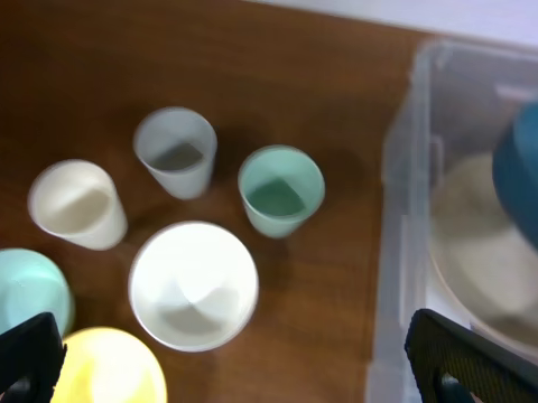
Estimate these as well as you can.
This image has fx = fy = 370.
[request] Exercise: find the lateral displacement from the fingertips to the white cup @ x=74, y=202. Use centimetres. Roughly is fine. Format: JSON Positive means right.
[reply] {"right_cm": -17}
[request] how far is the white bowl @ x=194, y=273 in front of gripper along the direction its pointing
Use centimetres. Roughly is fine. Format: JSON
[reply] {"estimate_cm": 25}
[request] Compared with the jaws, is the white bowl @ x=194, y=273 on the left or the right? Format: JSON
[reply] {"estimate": "left"}
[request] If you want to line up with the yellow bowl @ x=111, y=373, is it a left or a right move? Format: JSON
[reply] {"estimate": "left"}
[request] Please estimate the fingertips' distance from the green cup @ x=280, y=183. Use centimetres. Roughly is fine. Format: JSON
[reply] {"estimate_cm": 32}
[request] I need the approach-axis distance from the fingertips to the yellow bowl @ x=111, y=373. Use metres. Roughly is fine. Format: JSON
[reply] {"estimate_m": 0.17}
